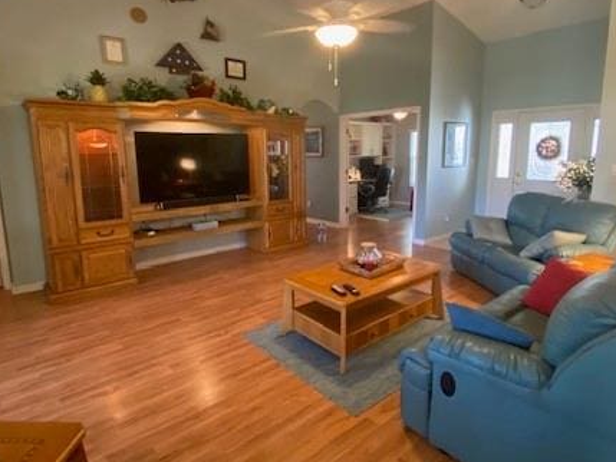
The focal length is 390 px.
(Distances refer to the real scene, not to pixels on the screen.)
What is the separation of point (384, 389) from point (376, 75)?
5.03m

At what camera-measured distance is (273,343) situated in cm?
304

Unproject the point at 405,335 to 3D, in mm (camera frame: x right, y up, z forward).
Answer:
(773, -811, 3115)

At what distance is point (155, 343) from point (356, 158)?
6790 mm

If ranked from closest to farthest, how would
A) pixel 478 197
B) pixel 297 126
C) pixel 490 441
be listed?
pixel 490 441 → pixel 297 126 → pixel 478 197

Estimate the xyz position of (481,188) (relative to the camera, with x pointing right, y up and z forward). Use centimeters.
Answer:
(302, 75, 670)

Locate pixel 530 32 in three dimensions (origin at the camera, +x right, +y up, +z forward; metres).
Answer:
(3.32, 2.98, 5.62)

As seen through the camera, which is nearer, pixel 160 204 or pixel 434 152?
pixel 160 204

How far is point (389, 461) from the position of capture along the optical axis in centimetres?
195

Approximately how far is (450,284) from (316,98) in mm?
3737

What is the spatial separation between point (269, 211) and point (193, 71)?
2076 mm

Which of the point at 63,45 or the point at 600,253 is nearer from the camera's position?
the point at 600,253

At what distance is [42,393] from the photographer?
249 centimetres

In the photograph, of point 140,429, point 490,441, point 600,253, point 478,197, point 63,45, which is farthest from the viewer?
point 478,197

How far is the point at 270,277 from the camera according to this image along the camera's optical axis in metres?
4.52

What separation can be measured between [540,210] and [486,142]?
104 inches

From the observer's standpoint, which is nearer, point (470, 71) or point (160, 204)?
point (160, 204)

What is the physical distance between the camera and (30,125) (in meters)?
3.67

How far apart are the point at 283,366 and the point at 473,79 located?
18.2ft

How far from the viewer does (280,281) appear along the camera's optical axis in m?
4.38

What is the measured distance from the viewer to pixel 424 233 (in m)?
5.93

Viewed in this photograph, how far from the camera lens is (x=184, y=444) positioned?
209 cm

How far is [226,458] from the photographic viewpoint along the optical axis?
199 cm
